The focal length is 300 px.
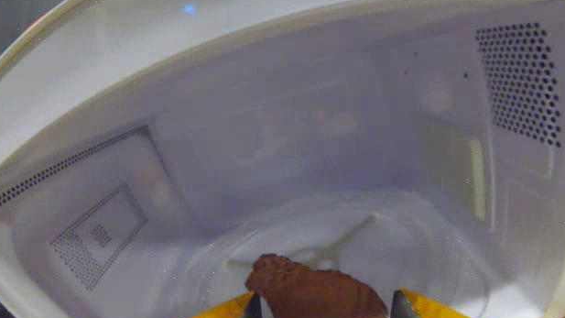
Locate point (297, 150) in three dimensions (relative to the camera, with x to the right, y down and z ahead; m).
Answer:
(0.018, -0.011, 0.355)

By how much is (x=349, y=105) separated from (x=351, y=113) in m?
0.010

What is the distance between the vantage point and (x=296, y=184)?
0.364 m

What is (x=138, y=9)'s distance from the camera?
37.3cm

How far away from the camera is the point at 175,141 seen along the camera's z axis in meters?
0.369

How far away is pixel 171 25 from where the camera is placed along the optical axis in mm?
384

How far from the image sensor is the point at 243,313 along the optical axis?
0.114 metres

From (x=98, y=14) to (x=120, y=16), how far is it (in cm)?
4.9

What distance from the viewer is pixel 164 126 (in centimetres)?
36.3

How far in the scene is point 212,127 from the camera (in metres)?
0.360

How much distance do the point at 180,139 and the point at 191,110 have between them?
0.046 meters

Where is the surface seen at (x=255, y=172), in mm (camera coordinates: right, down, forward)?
(-34, 19, 368)

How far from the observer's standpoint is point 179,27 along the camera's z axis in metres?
0.387

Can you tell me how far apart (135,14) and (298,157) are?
0.374m

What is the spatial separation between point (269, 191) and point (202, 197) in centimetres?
9.0

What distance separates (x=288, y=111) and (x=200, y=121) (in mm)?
114

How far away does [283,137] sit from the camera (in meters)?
0.352

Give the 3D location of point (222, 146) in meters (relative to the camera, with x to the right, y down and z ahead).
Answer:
(-0.075, -0.019, 0.365)
